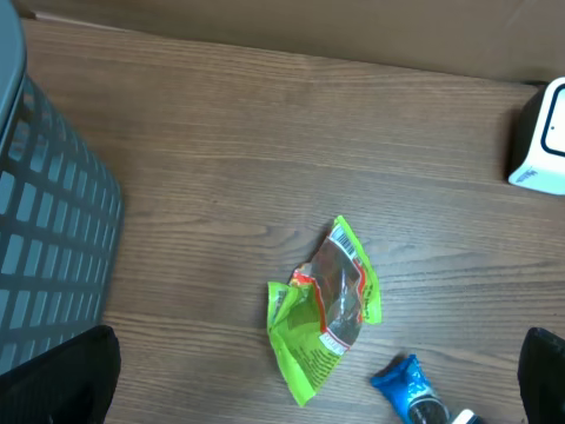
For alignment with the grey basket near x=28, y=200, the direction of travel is left.
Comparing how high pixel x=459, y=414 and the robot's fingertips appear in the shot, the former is lower.
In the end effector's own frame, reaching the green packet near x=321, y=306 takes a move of 0.3 in to the right, 7.7 in down and 9.9 in forward.
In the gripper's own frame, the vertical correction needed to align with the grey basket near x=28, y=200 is 1.6 in down.
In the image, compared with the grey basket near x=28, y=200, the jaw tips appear lower.
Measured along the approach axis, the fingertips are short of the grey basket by 7.1 in.
